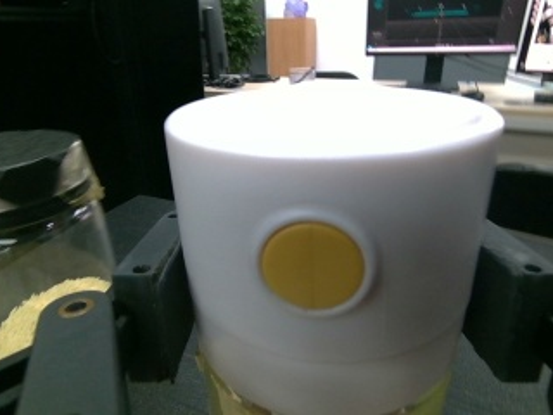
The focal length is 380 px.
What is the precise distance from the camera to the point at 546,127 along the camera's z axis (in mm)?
1179

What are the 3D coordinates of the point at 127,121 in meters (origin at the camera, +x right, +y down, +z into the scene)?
(-0.555, -0.319, 1.406)

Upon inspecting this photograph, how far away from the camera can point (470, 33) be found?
4.776 ft

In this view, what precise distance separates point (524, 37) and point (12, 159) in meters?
1.68

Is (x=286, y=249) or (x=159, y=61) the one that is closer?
(x=286, y=249)

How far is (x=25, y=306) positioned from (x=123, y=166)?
4.503 feet

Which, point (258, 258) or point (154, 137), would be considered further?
point (154, 137)

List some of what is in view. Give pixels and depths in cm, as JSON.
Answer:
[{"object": "white jar", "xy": [334, 260], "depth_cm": 4.5}]

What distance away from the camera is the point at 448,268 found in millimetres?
52

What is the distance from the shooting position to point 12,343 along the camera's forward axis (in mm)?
140

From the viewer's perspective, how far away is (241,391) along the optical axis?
0.06m

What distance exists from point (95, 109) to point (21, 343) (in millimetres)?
1433

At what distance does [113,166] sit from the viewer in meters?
1.39

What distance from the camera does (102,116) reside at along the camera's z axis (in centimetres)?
139.5

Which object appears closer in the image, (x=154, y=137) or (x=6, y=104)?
(x=6, y=104)

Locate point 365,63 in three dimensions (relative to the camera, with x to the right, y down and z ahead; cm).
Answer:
(100.8, -163.1, 419.6)

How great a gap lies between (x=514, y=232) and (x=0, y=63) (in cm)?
144.5

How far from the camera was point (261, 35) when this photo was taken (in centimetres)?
444.5
